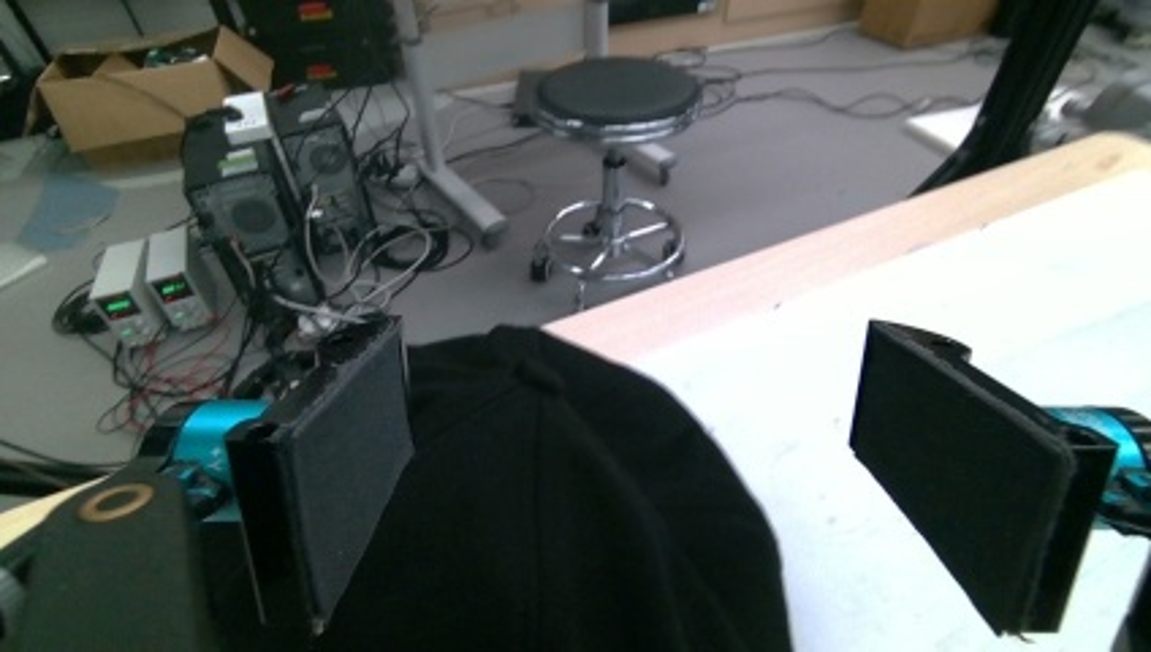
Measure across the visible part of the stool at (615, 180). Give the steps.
Real size ~ 46.8 cm
Edges: (612, 282), (620, 59)
Apparent size = sqrt((620 - 612)**2 + (282 - 59)**2) = 223 px
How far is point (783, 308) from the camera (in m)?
0.40
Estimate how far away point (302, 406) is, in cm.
7.0
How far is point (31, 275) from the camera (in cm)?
152.4
